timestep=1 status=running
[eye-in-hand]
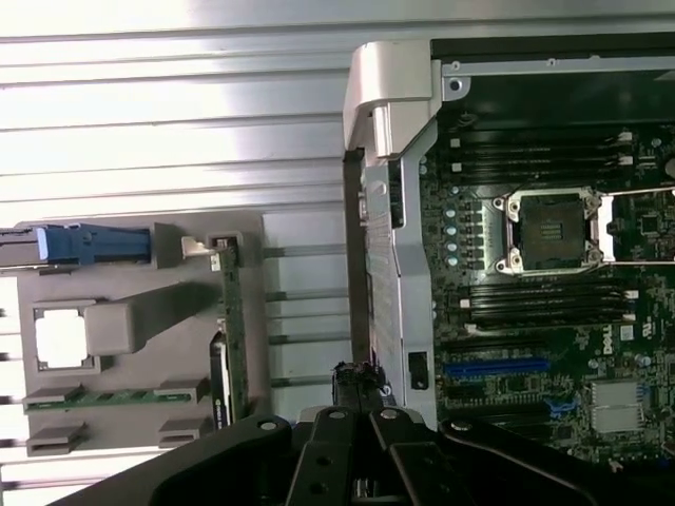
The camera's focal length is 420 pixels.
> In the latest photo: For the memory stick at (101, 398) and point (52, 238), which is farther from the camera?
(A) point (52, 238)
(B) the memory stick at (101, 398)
(B)
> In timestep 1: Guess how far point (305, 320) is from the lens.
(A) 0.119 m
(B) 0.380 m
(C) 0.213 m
(B)
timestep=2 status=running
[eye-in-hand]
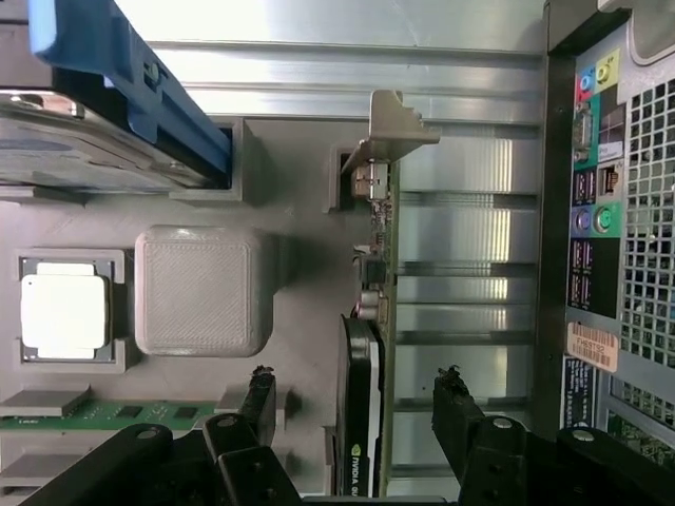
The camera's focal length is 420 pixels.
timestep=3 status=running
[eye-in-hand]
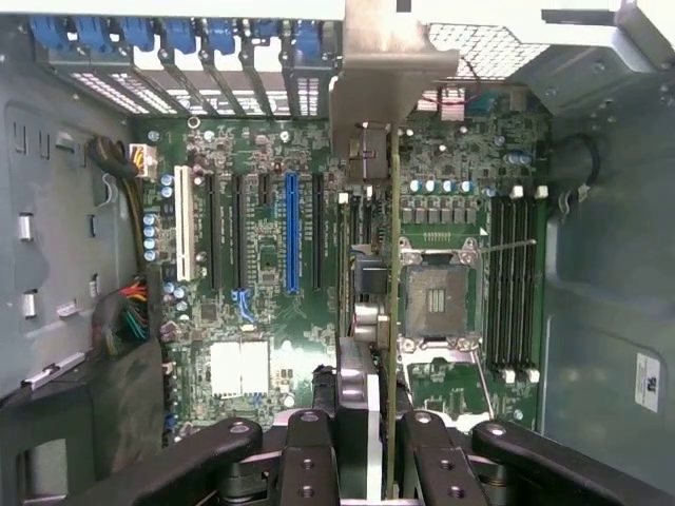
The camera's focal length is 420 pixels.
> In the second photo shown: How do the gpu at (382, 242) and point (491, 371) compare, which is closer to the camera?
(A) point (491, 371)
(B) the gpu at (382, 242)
(B)
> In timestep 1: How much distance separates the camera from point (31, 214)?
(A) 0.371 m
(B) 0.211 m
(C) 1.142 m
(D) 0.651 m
(A)
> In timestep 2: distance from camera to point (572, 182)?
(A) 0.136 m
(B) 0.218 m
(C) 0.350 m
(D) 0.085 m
(B)
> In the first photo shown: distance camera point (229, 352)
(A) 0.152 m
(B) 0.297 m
(B)
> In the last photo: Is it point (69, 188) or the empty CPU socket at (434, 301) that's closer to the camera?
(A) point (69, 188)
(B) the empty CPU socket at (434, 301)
(A)
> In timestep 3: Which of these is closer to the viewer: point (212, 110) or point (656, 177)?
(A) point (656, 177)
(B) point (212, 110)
(A)
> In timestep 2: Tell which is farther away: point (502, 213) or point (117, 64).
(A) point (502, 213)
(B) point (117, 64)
(A)
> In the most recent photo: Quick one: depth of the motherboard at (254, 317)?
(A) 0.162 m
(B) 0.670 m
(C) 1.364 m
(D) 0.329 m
(D)
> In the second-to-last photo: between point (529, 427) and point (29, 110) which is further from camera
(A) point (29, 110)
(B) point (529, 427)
(B)
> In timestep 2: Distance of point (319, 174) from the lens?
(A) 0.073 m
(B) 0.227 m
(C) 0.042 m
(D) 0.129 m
(B)
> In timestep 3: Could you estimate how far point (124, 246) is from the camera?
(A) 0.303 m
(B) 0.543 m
(A)
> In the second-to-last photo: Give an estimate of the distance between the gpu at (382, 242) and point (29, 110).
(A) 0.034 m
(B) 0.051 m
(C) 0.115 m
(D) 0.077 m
(C)
